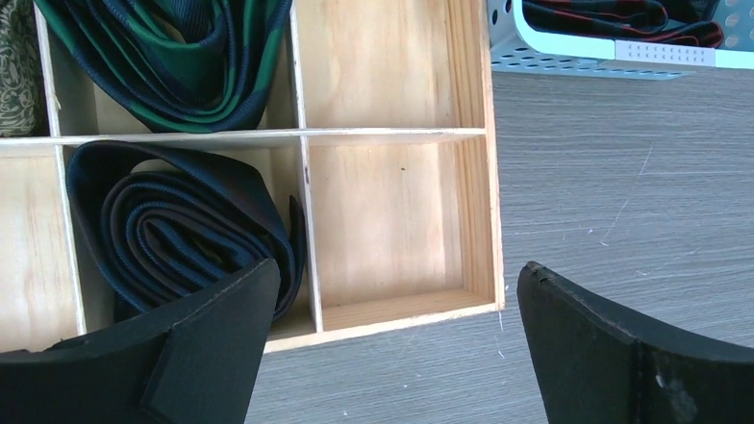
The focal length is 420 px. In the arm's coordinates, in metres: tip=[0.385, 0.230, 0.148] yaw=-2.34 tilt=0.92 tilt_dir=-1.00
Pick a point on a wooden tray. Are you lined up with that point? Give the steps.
Wooden tray: at (383, 236)
Where the gripper would land if it went straight down: (342, 251)
Offset right in the image ≈ 0.028 m
Offset up in the image ≈ 0.009 m
Image right, in the arm's axes = (cos(yaw), sin(yaw)) = (cos(-2.34), sin(-2.34)) = (-0.696, -0.718)
Image up, in the arm's axes = (-sin(yaw), cos(yaw)) = (0.718, -0.696)
Move = offset right × image right + offset up × image up = 0.028 × (-0.696, -0.718) + 0.009 × (0.718, -0.696) = (-0.013, -0.026) m
Goal = tip + move = (0.385, 0.230) + (-0.013, -0.026) = (0.372, 0.204) m
Length of the move = √((-0.013)² + (-0.026)²) = 0.029 m
Lined up (within 0.02 m)? 0.029 ≥ 0.02, so no
